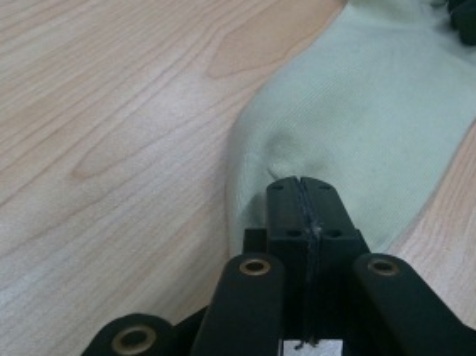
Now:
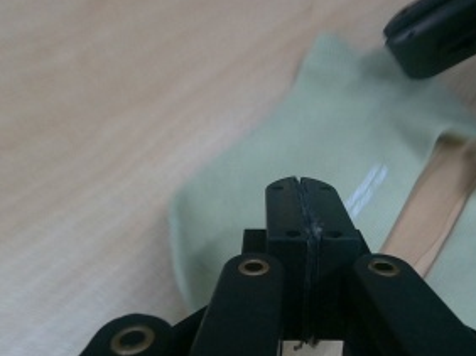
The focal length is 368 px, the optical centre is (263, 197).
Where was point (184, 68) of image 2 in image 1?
out of view
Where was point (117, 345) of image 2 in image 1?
on the gripper
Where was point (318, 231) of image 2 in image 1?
on the gripper
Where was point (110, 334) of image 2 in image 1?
on the gripper
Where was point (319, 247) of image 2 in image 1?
on the gripper
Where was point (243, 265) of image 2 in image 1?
on the gripper
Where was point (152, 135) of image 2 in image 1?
out of view
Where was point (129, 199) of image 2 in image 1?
out of view
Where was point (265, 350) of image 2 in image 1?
on the gripper
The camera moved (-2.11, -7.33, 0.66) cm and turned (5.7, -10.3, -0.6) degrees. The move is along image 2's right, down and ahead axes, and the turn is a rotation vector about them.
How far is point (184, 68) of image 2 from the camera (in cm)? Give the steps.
Match in image 1: out of view, so can't triangulate
Estimated depth ≈ 19.6 cm
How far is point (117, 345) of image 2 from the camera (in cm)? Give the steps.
Match in image 1: it moves with the camera, so can't triangulate
Estimated depth ≈ 5.8 cm
